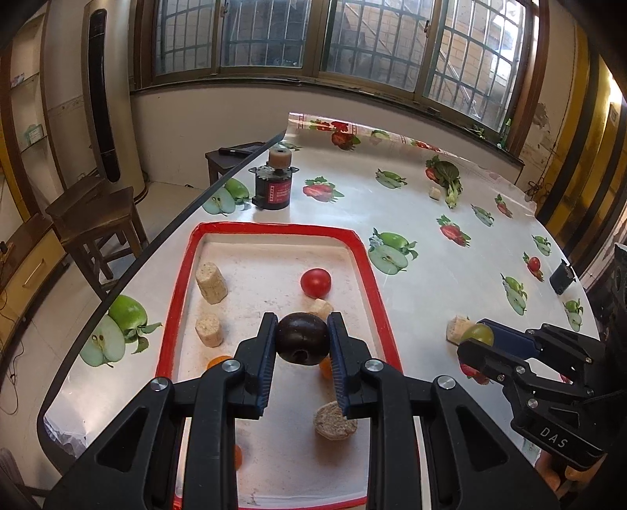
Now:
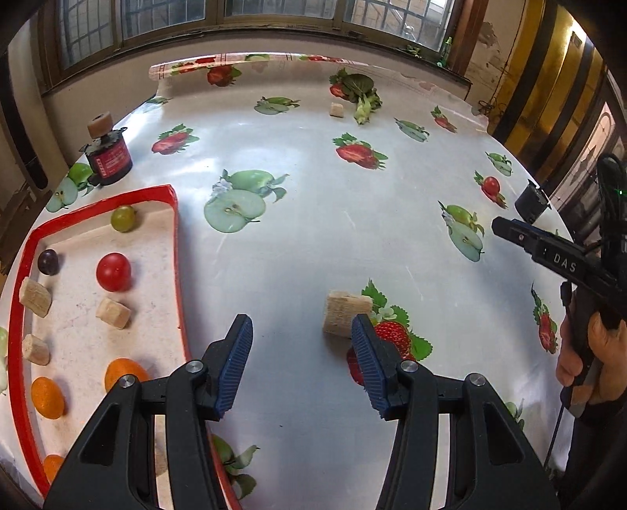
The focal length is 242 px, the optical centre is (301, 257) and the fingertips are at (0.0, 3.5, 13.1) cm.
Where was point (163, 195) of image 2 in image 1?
[346, 237]
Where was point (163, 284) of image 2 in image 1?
[350, 299]
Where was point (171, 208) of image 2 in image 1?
[346, 248]
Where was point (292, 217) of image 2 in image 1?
[422, 270]
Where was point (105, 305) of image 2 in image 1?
[322, 305]
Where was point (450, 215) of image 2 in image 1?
[507, 284]
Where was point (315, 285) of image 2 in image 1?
[440, 314]
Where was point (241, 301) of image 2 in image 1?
[403, 318]
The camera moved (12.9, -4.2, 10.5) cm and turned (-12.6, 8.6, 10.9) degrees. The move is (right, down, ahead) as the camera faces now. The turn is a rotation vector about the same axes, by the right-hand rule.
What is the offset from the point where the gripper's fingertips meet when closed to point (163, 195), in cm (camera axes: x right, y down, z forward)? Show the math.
Same point in image 1: (346, 237)
Lens distortion: too large to triangulate
Depth by eye: about 19.9 cm
Right of the camera: about -13.2 cm
Down from the camera: about -5.9 cm
From the fingertips = (right, down, depth) - fingertips = (-13.2, -5.9, 19.9) - (0.0, 3.5, 13.1) = (-13.2, -9.4, 6.8) cm
Between the fingers? no
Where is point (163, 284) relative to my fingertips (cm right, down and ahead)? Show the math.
Same point in image 1: (350, 299)
Lens distortion: too large to triangulate
Depth by eye: about 17.3 cm
Right of the camera: about -11.2 cm
Down from the camera: about 2.2 cm
From the fingertips = (right, down, depth) - fingertips = (-11.2, 2.2, 17.3) - (0.0, 3.5, 13.1) = (-11.2, -1.3, 4.2) cm
Between the fingers? no
